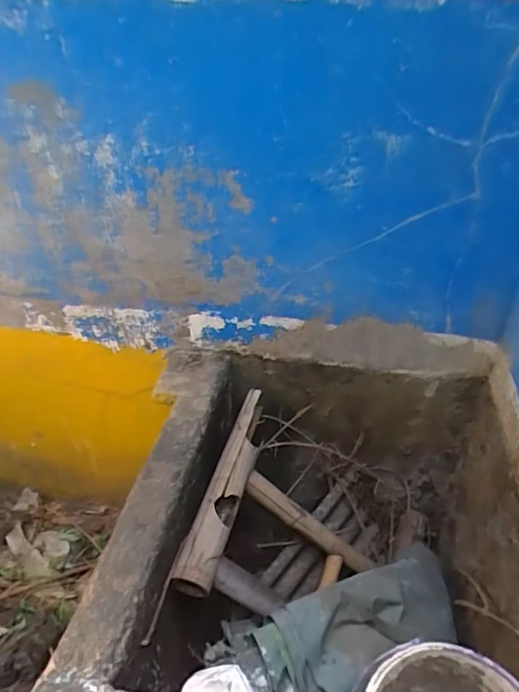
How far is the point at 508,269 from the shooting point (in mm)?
1029

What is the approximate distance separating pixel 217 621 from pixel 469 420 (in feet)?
2.564

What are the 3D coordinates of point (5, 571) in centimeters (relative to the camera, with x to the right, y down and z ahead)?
(-82.3, 72.8, 161.3)

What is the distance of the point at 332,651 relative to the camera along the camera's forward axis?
0.949m

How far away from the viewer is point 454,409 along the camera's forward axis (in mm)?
1276

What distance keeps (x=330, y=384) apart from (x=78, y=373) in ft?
2.368

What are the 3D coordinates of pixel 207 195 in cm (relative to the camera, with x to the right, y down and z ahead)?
(-11.1, -32.2, 106.9)

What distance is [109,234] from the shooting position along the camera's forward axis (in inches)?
45.16

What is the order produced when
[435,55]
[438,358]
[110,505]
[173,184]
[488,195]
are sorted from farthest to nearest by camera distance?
[110,505]
[438,358]
[173,184]
[488,195]
[435,55]

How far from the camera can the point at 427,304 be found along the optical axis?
111.0 cm

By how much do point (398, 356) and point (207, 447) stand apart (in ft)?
1.749

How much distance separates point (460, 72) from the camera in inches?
33.27

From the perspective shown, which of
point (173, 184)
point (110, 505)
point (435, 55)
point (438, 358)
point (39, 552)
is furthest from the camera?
point (110, 505)

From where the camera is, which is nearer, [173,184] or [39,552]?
[173,184]

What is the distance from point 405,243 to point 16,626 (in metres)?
1.552

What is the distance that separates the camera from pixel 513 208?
0.957 meters

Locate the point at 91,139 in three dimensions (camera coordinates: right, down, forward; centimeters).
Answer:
(-33.8, -41.5, 100.1)

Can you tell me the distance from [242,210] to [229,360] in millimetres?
405

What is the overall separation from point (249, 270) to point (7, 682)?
1.187 meters

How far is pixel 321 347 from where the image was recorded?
4.064ft

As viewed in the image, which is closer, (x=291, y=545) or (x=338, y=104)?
(x=338, y=104)

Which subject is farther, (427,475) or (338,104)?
(427,475)

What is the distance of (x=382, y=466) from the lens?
56.61 inches
